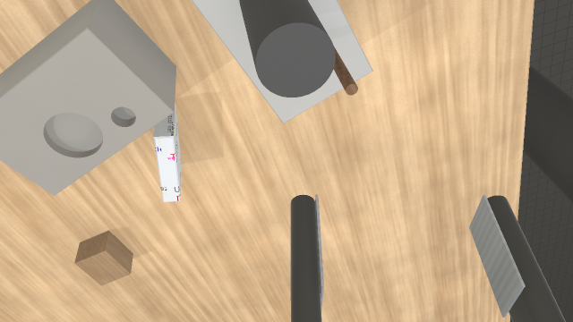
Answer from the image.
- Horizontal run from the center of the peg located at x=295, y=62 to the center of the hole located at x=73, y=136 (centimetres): 12.5
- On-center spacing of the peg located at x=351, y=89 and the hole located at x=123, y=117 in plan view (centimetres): 11.0
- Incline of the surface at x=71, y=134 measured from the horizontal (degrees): 0
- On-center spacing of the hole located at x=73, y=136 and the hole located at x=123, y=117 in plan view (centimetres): 2.9
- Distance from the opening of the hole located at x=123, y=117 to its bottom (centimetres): 0.7
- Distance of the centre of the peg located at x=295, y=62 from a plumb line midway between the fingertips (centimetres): 2.9
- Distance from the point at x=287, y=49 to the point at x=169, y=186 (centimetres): 16.7
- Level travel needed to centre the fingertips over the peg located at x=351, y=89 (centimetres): 0.6
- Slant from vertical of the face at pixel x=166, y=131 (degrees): 1
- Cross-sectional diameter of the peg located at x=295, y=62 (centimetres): 2.7
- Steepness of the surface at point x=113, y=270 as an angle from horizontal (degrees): 0
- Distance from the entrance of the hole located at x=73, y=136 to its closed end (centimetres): 0.5
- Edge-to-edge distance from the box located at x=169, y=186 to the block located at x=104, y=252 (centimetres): 7.9
